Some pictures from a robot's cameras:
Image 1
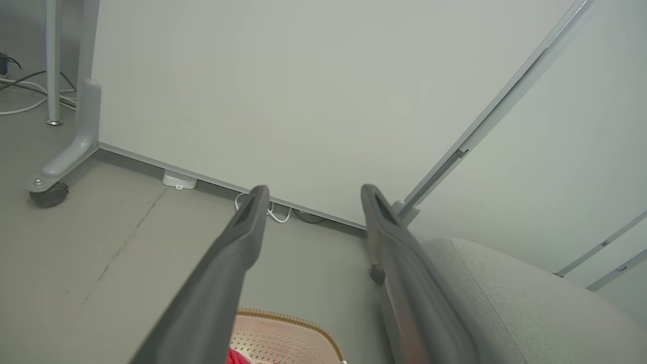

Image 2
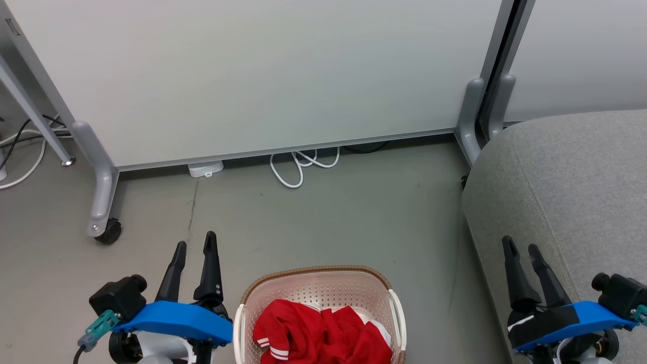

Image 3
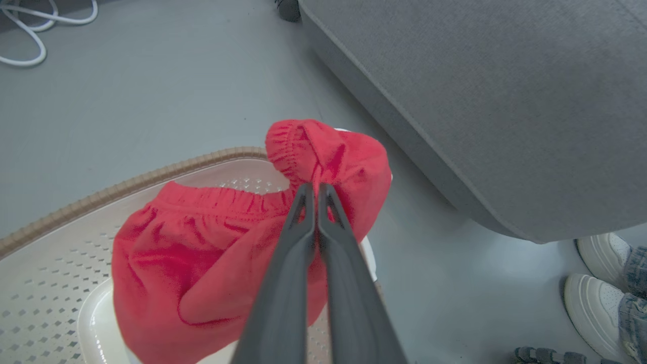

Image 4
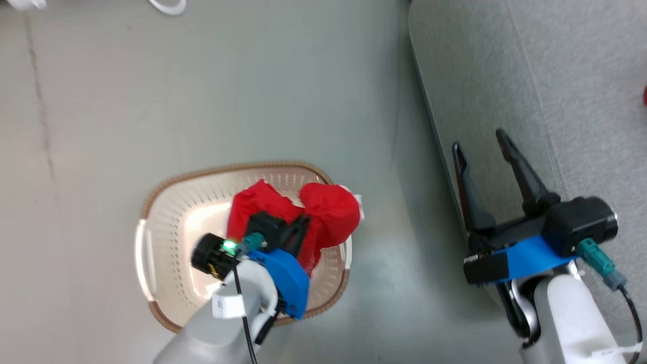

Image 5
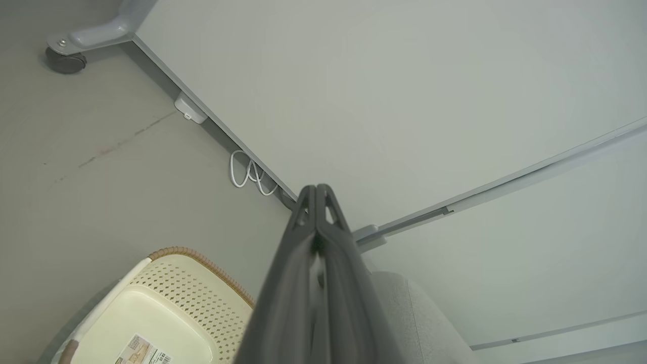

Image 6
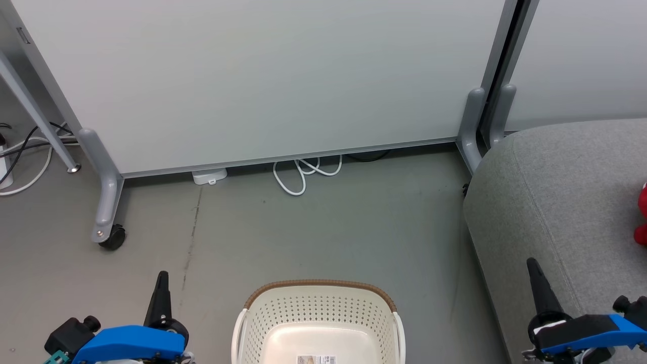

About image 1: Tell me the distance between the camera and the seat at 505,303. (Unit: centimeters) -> 47.1 centimetres
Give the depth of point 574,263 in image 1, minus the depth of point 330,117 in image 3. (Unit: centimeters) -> 77.4 centimetres
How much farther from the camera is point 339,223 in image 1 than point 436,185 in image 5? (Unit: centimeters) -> 20.8 centimetres
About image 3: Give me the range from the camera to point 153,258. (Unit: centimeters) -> 16.4 centimetres
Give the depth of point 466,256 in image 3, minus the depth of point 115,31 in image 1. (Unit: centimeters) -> -7.7 centimetres
